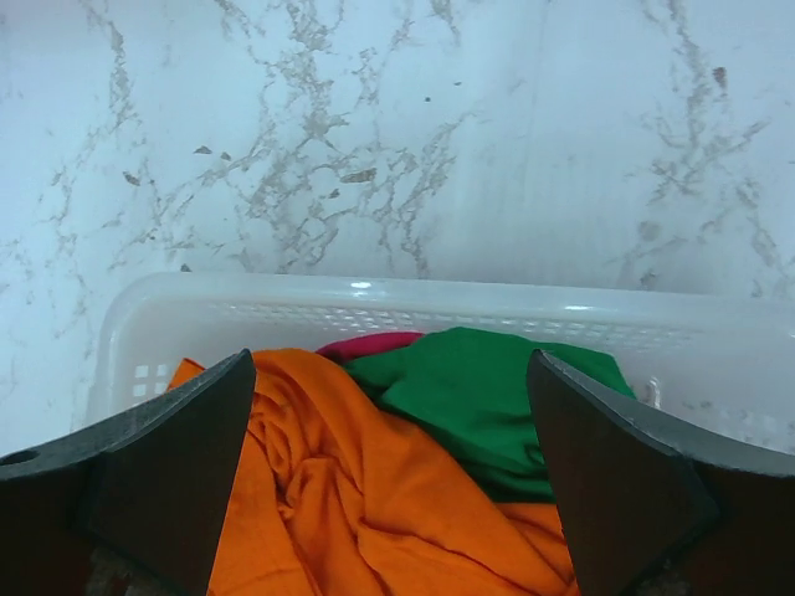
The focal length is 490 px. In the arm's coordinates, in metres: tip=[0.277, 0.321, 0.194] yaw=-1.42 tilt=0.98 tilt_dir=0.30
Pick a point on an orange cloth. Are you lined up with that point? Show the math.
Orange cloth: at (352, 505)
Spot straight below the gripper: (433, 359)
Gap right in the picture ≈ -0.042 m
Gap up in the picture ≈ -0.075 m
Picture right, in the arm's axes = (cos(yaw), sin(yaw)) = (cos(-1.42), sin(-1.42)) = (0.150, -0.989)
Picture up, in the arm's axes = (-sin(yaw), cos(yaw)) = (0.989, 0.150)
Move = gap right × picture right + gap up × picture up = -0.042 × (0.150, -0.989) + (-0.075) × (0.989, 0.150) = (-0.080, 0.030) m
New position = tip + move = (0.277, 0.321) + (-0.080, 0.030) = (0.197, 0.351) m
Length of the move = √((-0.080)² + 0.030²) = 0.085 m
Lined up (within 0.02 m)? 0.085 ≥ 0.02, so no
